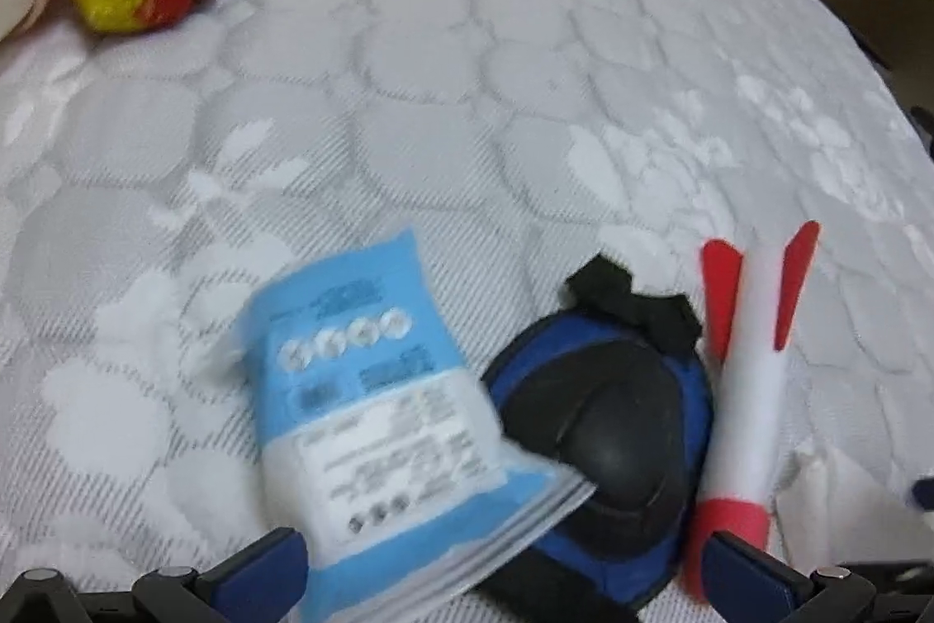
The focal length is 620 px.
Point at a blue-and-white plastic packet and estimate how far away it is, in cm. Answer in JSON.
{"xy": [370, 418], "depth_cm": 16.2}
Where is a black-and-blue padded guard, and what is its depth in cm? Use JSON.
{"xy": [609, 435], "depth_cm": 21.0}
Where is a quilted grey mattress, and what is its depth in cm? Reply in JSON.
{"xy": [502, 87], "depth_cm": 30.8}
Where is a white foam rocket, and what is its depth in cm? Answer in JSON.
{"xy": [750, 377], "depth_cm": 24.0}
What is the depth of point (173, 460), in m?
0.177
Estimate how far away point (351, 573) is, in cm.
15.3
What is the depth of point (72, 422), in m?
0.168
